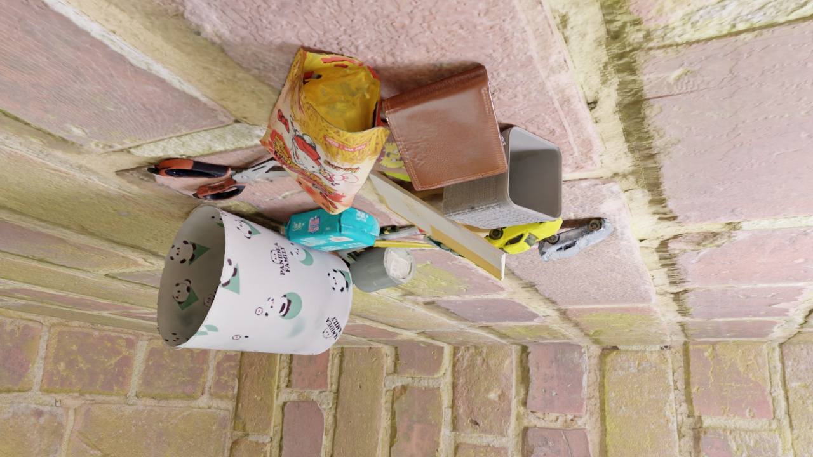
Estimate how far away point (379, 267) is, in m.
1.058
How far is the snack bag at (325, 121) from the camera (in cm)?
59.0
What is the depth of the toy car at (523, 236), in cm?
75.0
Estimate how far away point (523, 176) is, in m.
0.630
